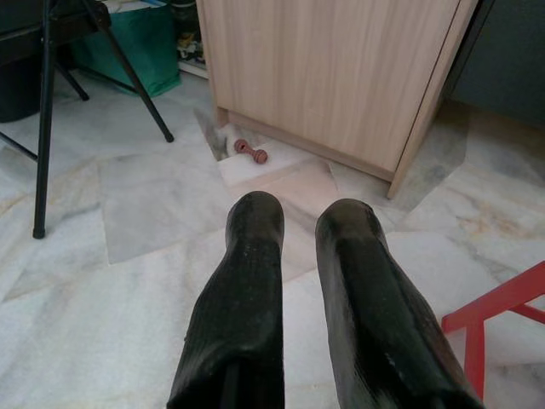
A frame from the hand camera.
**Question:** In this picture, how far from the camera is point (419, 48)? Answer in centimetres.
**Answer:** Looks like 60.1 centimetres.

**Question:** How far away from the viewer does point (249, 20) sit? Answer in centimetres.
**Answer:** It's 74.1 centimetres away.

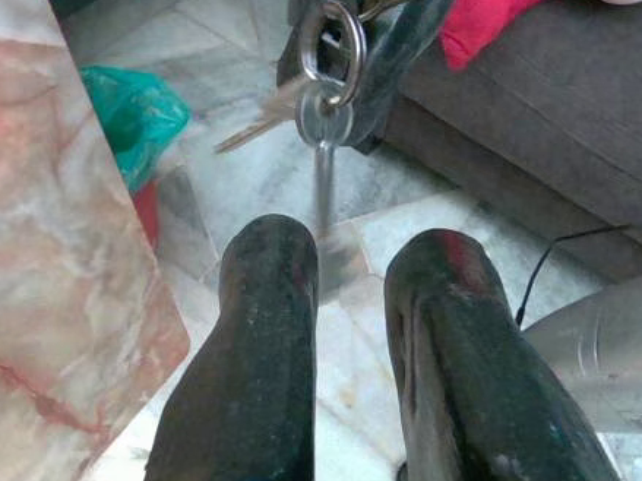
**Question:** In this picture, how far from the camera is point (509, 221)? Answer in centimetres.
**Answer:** Looks like 103.3 centimetres.

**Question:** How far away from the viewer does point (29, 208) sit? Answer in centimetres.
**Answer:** It's 35.6 centimetres away.

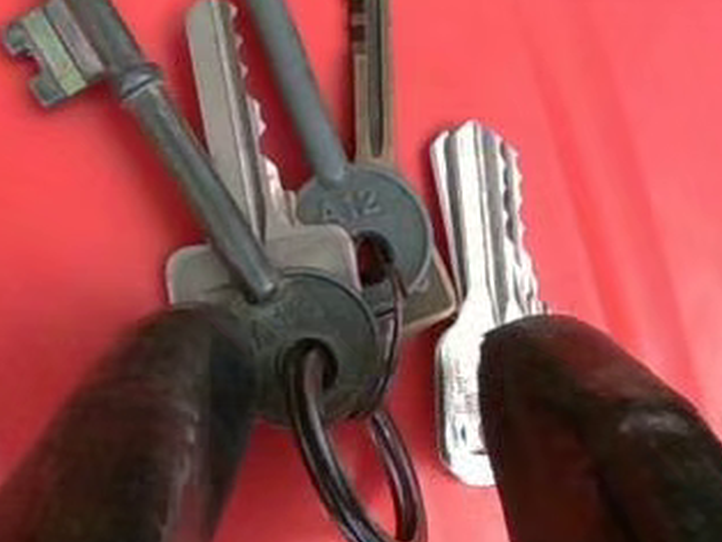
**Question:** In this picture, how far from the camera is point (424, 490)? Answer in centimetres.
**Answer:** Looks like 12.0 centimetres.

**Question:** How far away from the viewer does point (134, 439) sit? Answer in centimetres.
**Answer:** It's 6.6 centimetres away.

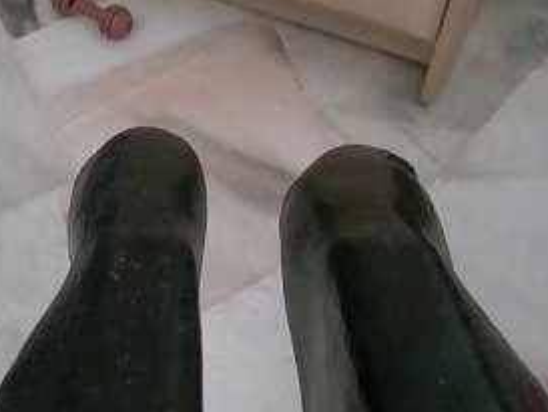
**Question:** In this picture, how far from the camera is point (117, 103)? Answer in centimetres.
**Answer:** Looks like 86.4 centimetres.

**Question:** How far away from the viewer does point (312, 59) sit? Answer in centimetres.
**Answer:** It's 92.3 centimetres away.

